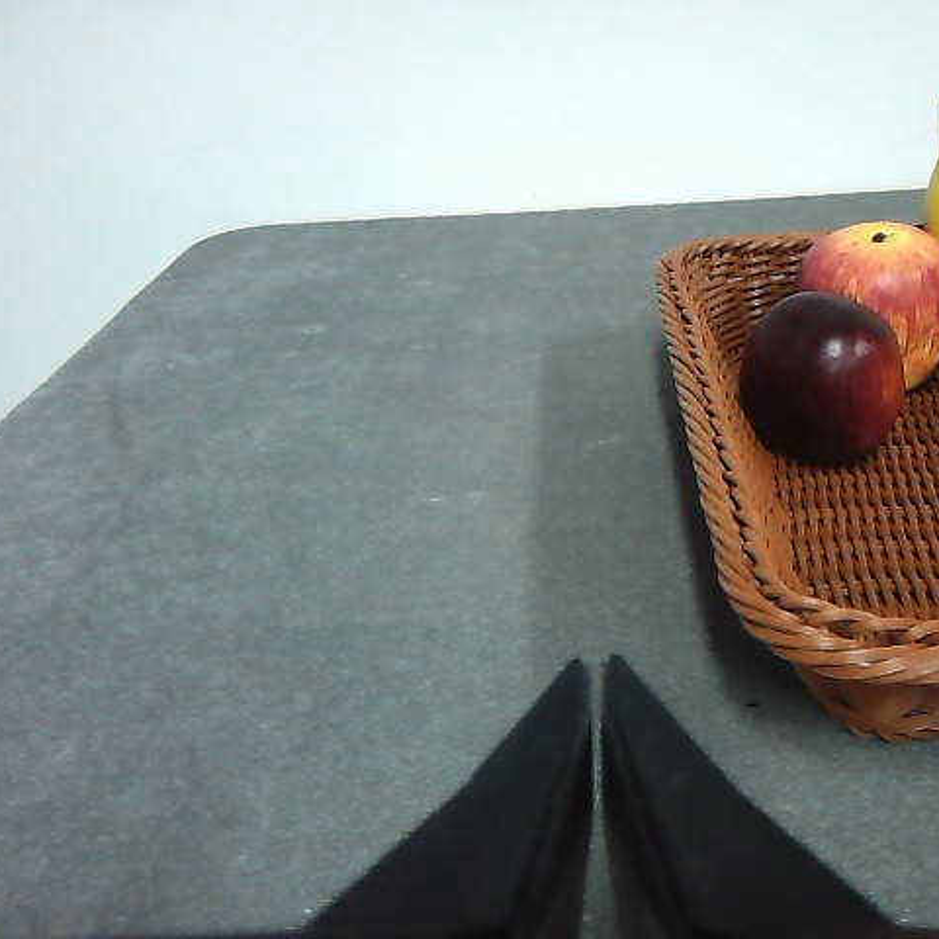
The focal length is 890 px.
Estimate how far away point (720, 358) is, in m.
0.405
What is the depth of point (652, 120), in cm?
67.0
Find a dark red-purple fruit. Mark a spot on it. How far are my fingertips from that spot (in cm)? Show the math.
Where the fingertips would meet: at (604, 684), depth ≈ 12.3 cm
Dark red-purple fruit: at (820, 370), depth ≈ 33.0 cm
Forward = object depth − fingertip depth = 33.0 − 12.3 = 20.7 cm
Right of the fingertips ≈ 8.2 cm
Down from the fingertips ≈ -6.7 cm
Straight-line distance = √(forward² + right² + down²) = √(20.7² + 8.2² + (-6.7)²) = 23.3 cm
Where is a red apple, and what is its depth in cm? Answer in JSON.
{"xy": [889, 265], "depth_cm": 36.8}
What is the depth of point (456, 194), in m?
0.691
